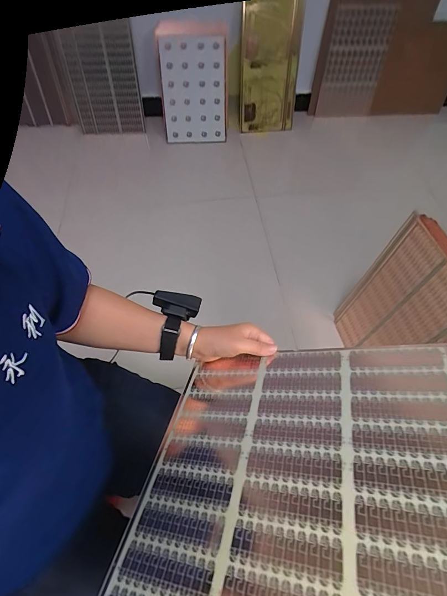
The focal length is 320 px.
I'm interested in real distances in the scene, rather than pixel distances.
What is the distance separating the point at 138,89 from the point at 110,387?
57.35 inches

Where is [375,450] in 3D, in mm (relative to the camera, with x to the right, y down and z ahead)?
(153, 154, 323)

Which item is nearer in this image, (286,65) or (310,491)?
(310,491)

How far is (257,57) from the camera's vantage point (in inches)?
57.50

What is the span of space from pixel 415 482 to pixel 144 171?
70.54 inches

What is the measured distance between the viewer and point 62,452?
343 millimetres

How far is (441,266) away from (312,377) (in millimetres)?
429

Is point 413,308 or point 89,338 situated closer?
point 89,338

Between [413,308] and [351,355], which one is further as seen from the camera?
[413,308]

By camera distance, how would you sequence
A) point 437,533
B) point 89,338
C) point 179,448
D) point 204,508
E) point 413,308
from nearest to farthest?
point 437,533 → point 204,508 → point 179,448 → point 89,338 → point 413,308

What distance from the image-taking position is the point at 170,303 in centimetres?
47.3

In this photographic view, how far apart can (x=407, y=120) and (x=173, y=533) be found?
2.222m

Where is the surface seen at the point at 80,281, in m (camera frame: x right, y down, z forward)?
(-0.182, -0.021, 0.408)

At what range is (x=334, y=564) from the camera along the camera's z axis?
0.268 meters

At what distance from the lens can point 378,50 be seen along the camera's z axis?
1.162 meters

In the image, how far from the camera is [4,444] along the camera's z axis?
0.830 feet

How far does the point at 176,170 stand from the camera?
1656mm

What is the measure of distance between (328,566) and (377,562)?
0.039m

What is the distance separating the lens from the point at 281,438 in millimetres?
367

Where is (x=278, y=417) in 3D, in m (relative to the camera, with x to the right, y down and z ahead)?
(0.067, 0.144, 0.389)

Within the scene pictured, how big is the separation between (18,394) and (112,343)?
193 mm

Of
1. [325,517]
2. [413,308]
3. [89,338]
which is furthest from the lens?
[413,308]

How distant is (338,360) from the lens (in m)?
0.417
